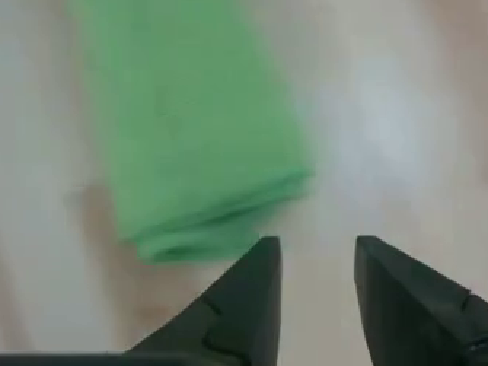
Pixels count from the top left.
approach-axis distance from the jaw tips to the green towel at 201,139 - 9.6 centimeters.
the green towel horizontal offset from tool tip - Left by 4.0 centimeters.
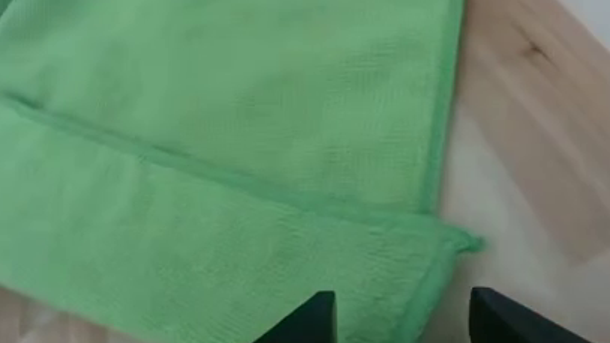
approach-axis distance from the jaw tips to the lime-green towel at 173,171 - 7.5 centimeters.
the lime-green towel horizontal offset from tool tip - Left by 7.6 centimeters.
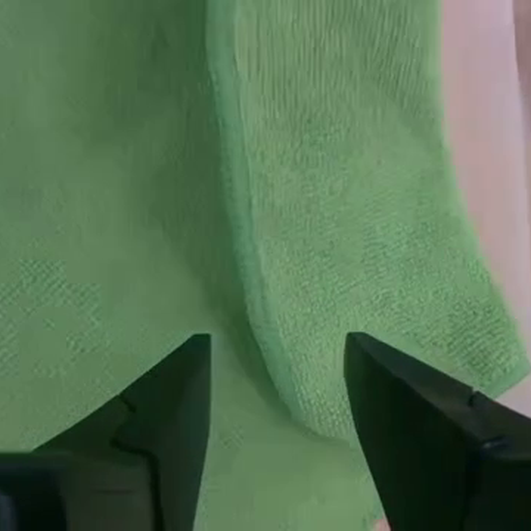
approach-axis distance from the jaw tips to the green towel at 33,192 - 4.4 centimeters.
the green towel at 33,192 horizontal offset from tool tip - Left by 7.0 centimeters.
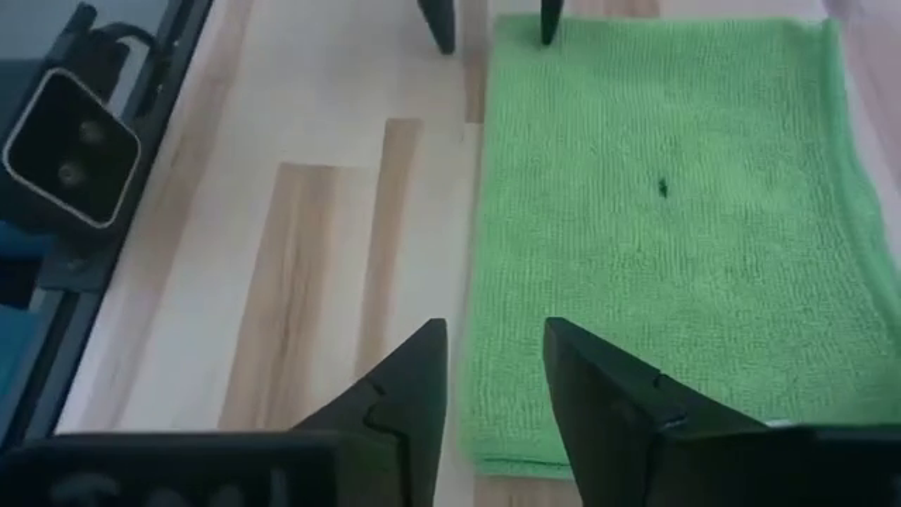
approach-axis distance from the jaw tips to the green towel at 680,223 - 8.2 centimeters.
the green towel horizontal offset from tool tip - Right by 8.2 centimeters.
